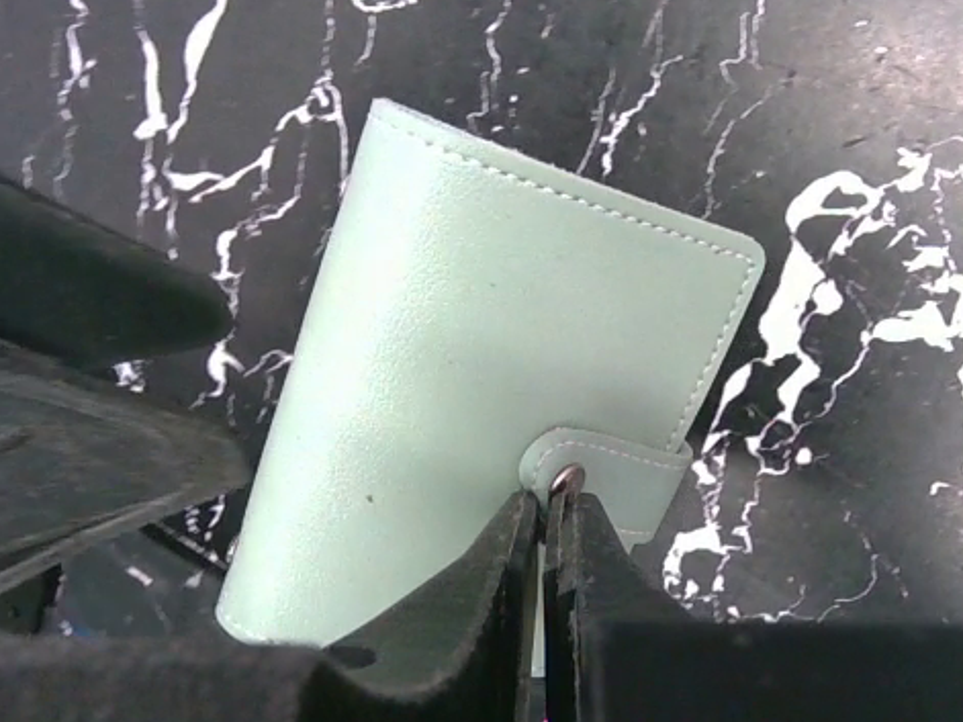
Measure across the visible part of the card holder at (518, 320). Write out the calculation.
Actual size ≈ 7.3 cm
Opposite edges: (293, 362), (668, 503)
Apparent size = sqrt((668 - 293)^2 + (503 - 362)^2) = 401 px
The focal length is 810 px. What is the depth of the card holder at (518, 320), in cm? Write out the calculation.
Distance from the camera = focal length * actual size / apparent size = 810 * 7.3 / 401 = 14.7 cm
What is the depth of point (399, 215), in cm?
12.9
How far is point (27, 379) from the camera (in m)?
0.120
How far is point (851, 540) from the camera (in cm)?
22.2
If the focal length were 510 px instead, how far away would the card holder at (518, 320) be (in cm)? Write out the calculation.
Distance from the camera = focal length * actual size / apparent size = 510 * 7.3 / 401 = 9.3 cm
